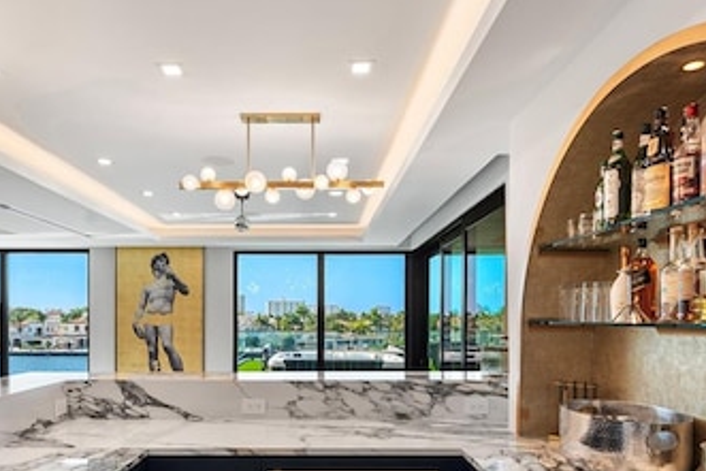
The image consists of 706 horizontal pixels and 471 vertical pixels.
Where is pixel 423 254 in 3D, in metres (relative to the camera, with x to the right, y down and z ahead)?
(0.95, 0.31, 8.37)

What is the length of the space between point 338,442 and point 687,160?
1.54 meters

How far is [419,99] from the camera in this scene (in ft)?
10.4

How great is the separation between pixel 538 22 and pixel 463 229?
360 cm

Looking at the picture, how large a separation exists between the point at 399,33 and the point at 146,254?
6.18m

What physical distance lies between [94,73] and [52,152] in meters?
1.55

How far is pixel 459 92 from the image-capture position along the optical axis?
2456mm

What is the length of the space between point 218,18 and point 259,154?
6.21ft

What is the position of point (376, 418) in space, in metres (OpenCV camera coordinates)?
(0.11, 0.91, 2.80)

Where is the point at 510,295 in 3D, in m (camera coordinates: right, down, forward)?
(0.67, 0.27, 2.59)

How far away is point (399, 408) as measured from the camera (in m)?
2.83

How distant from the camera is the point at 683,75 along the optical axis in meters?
1.81

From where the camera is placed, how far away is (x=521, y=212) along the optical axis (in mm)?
2623

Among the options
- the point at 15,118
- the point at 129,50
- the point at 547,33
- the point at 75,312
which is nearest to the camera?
the point at 547,33

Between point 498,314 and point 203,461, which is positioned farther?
point 498,314

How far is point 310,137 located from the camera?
3.86m

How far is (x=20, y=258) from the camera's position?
7724 mm

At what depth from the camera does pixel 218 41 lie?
8.08ft

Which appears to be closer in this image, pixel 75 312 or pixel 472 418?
pixel 472 418

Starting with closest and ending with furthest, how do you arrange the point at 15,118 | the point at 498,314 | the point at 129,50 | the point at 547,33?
the point at 547,33
the point at 129,50
the point at 15,118
the point at 498,314

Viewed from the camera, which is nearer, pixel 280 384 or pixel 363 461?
pixel 363 461

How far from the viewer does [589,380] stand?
244 centimetres

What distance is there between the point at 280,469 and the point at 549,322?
47.4 inches
